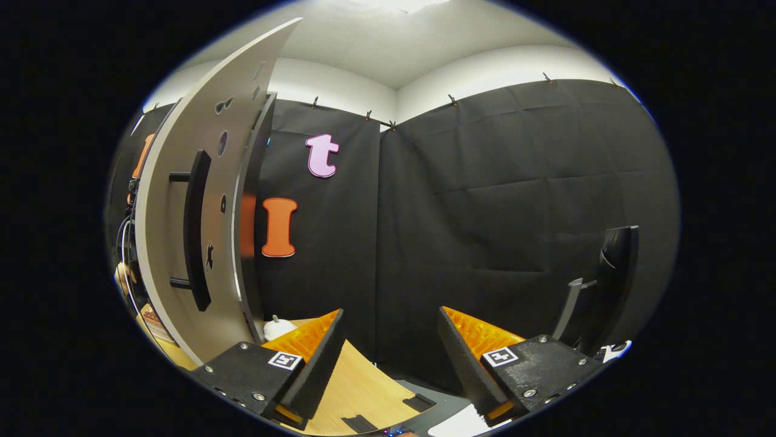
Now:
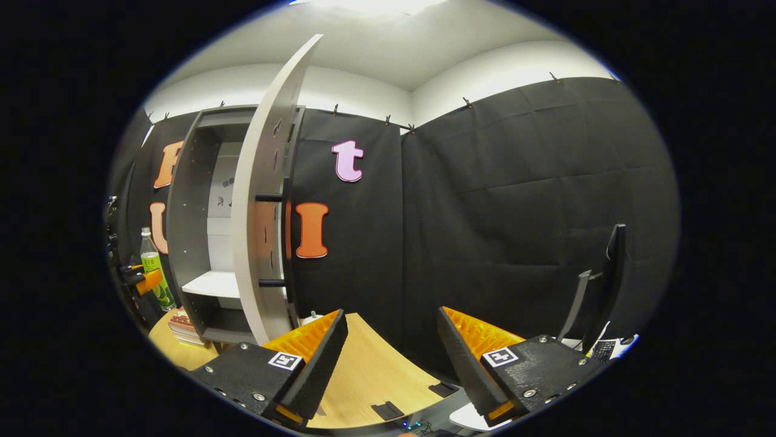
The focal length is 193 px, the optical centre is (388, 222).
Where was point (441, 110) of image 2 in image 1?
[425, 107]
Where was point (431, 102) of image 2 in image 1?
[417, 101]
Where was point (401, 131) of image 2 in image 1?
[381, 127]
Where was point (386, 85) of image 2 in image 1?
[372, 82]
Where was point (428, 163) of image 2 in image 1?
[407, 161]
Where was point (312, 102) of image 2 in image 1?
[291, 94]
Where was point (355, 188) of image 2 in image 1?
[328, 184]
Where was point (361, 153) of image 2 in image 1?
[336, 147]
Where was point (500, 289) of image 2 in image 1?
[480, 296]
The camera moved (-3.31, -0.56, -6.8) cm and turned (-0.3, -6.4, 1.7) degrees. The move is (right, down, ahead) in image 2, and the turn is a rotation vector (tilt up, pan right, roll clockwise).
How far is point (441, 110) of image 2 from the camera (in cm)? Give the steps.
In image 1: (425, 107)
Lens distortion: too large to triangulate
Depth ≈ 165.2 cm
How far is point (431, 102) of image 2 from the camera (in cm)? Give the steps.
In image 1: (417, 101)
Lens distortion: too large to triangulate
Depth ≈ 179.7 cm
